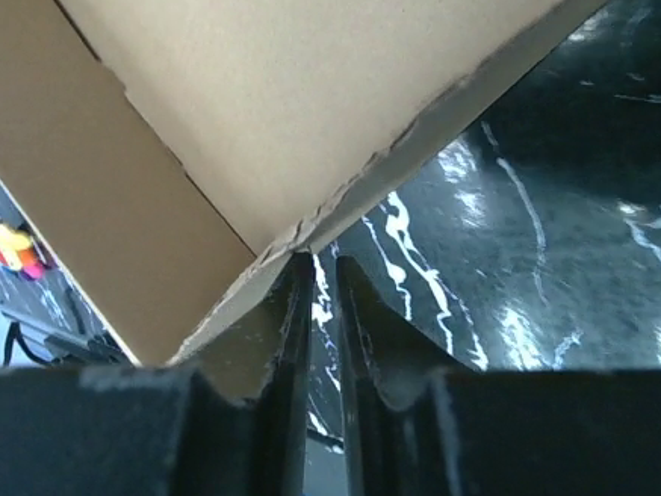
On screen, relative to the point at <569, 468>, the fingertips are higher.
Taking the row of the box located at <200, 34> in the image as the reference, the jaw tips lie below it.
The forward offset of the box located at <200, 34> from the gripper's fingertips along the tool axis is 0.086 m.
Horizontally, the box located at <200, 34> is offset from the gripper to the left.
